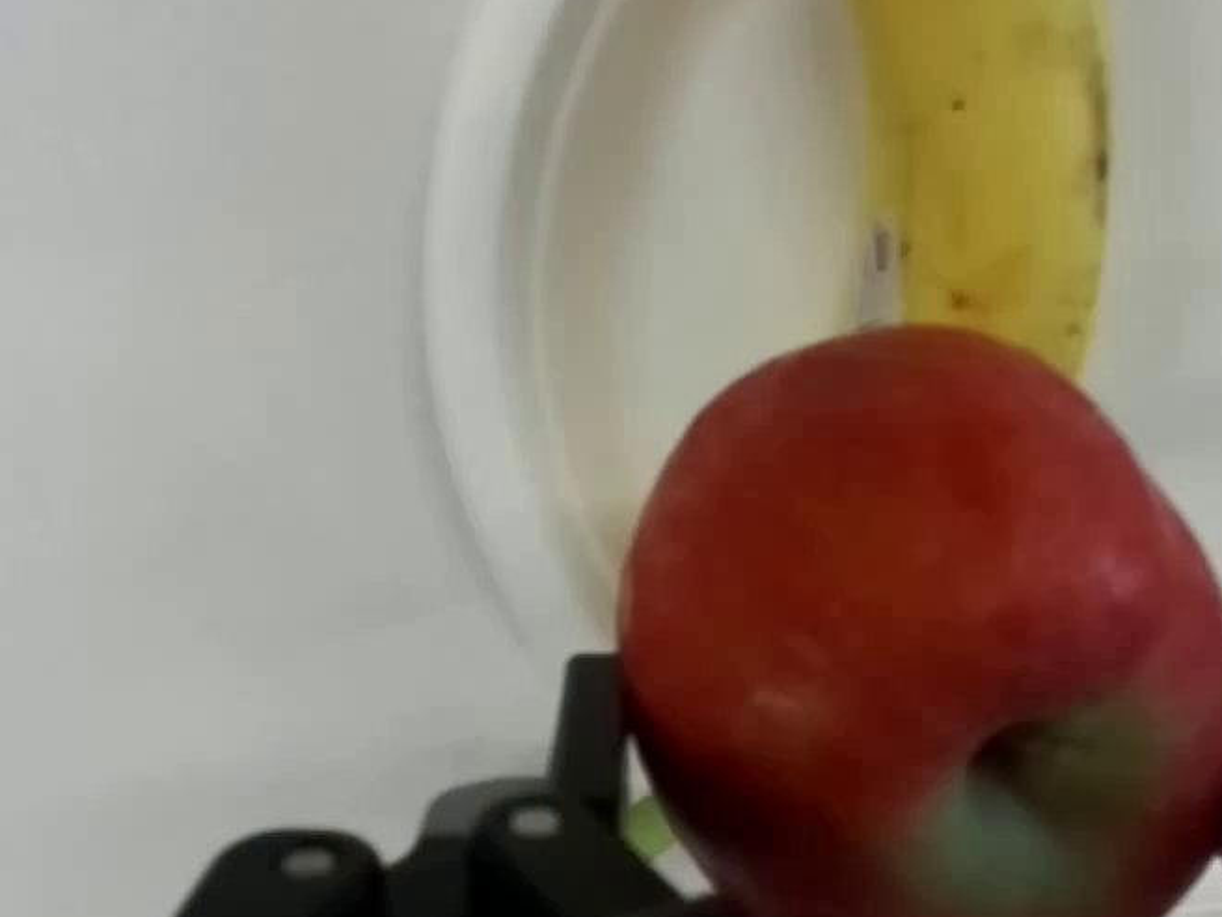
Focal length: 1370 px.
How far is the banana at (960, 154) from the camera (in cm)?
18.7
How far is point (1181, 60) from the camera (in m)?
0.204
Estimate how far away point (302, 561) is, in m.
0.250
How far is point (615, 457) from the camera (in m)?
0.231
